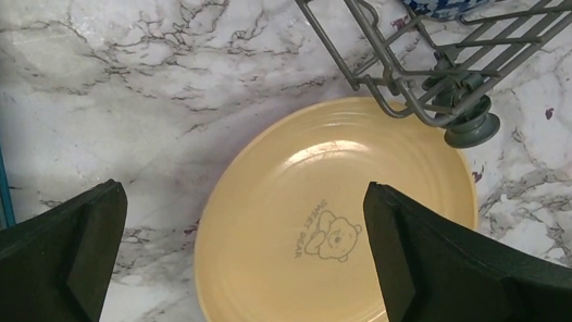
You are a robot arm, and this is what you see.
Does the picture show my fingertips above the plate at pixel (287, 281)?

yes

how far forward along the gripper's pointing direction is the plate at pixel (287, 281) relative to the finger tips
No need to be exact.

~3 cm

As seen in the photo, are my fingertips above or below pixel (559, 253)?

above

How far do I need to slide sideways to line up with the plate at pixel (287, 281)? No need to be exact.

right by 2 cm

